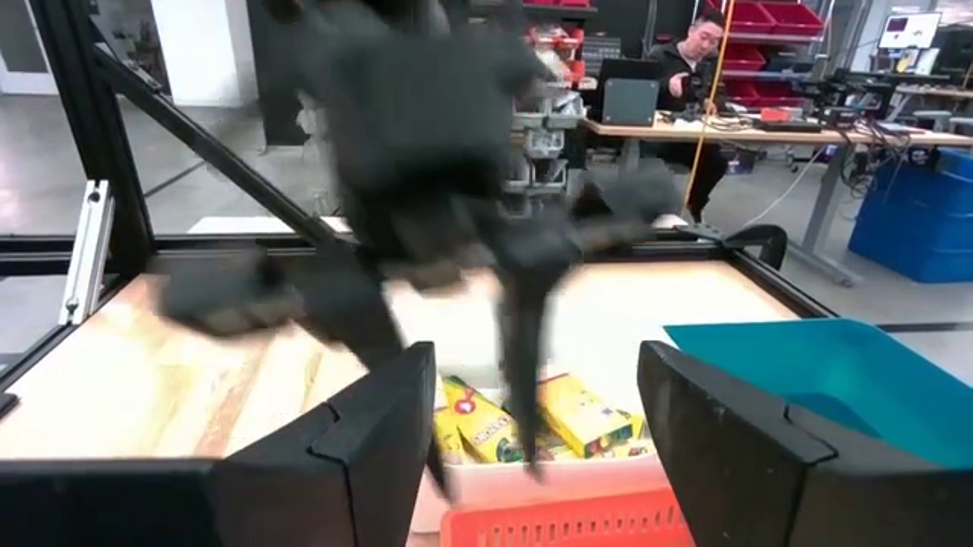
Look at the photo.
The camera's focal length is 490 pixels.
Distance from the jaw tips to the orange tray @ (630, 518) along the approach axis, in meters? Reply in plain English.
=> Only counting the approach direction, the orange tray @ (630, 518) is forward of the fingertip plane by 0.095 meters.
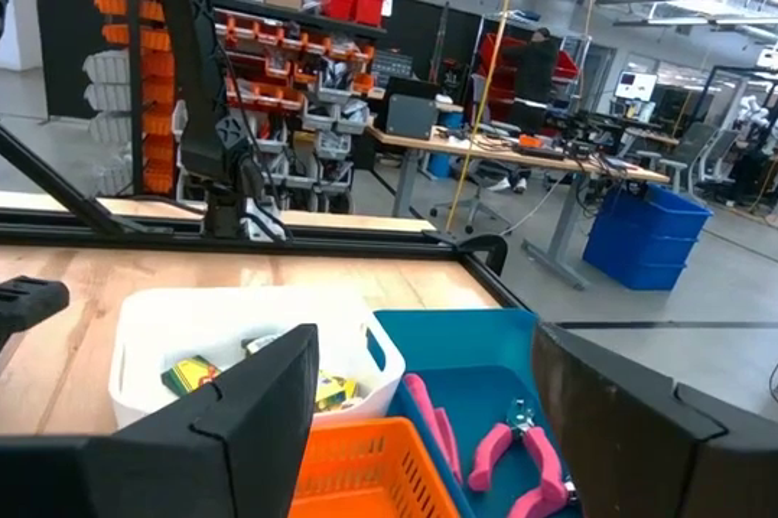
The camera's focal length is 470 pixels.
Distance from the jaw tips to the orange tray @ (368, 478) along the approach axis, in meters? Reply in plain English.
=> Only counting the approach direction, the orange tray @ (368, 478) is forward of the fingertip plane by 0.159 meters.
